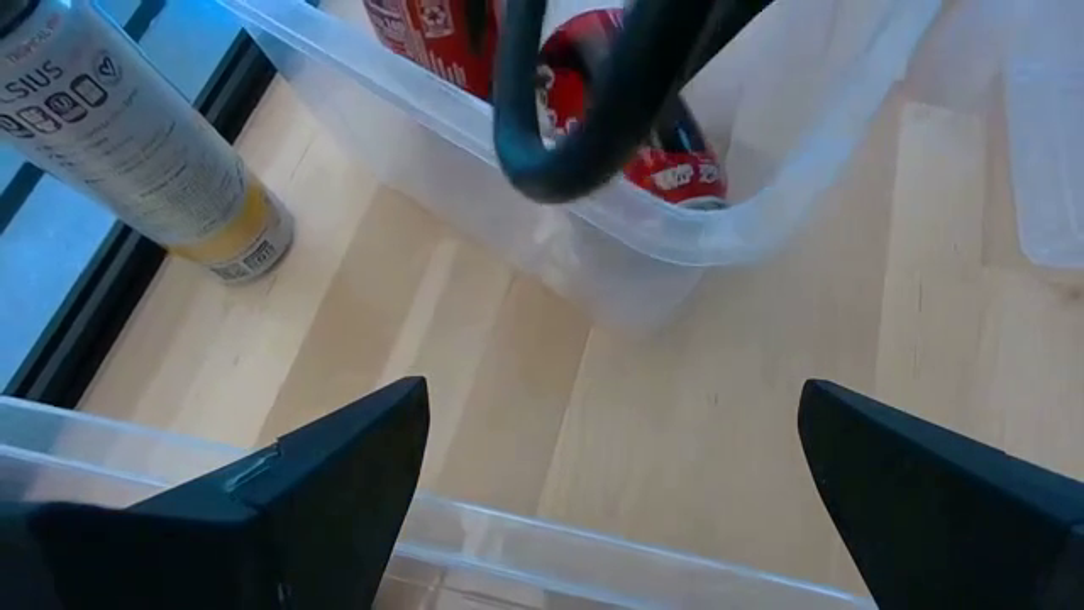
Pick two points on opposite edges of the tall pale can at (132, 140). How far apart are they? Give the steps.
Actual size ≈ 5.4 cm
Edges: (87, 195), (176, 88)
Size in the image = √((176 - 87)² + (195 - 88)²) = 139 px
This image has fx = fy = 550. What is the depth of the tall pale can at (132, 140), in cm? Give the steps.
Depth = focal length × actual size / size in the image = 550 × 5.4 / 139 = 21.4 cm
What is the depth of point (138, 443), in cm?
12.1
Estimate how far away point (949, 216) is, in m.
0.295
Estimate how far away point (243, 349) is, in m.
0.284
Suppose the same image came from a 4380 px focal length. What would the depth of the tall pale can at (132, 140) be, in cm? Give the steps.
Depth = focal length × actual size / size in the image = 4380 × 5.4 / 139 = 170.2 cm
